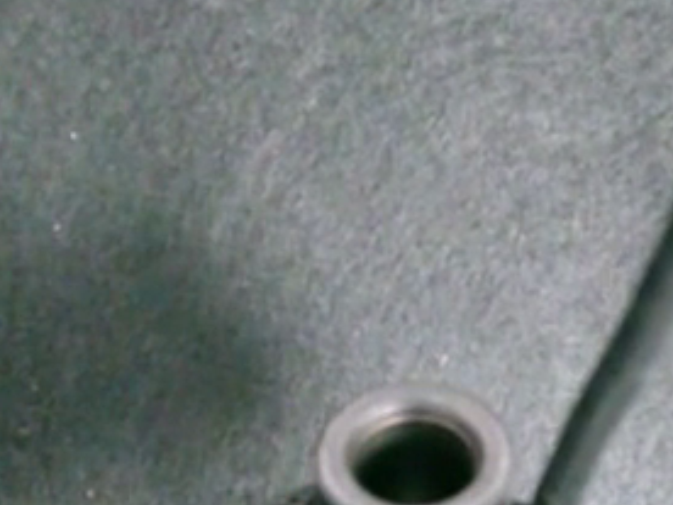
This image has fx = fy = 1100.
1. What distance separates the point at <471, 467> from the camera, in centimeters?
The camera is 11.0 cm from the point at <471, 467>.
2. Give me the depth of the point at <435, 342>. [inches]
That's 6.6 in.
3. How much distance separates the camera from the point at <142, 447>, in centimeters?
Depth: 17.2 cm.
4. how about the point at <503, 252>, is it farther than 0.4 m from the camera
no
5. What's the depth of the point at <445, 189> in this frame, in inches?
The depth is 6.7 in.
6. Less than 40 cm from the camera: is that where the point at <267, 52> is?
yes
